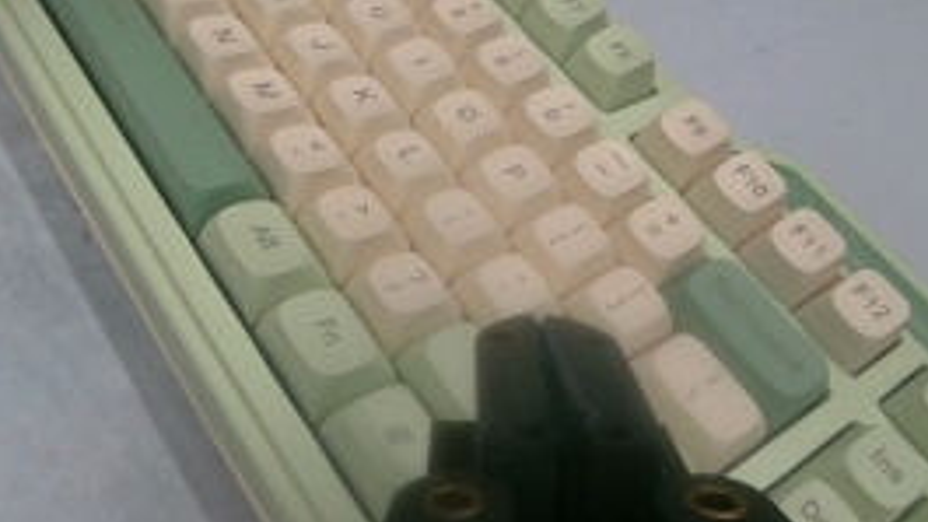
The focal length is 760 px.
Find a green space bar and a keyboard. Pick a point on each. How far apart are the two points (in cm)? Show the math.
Green space bar: at (194, 159), depth ≈ 15.0 cm
Keyboard: at (390, 155), depth ≈ 16.1 cm
Offset in the image plane ≈ 3.8 cm
Depth offset = 16.1 - 15.0 = 1.1 cm
Distance = √(offset in the image plane² + depth offset²) = √(3.8² + 1.1²) = 4.0 cm
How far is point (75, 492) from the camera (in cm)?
13.8
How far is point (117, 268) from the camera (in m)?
0.158
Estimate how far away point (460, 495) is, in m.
0.075
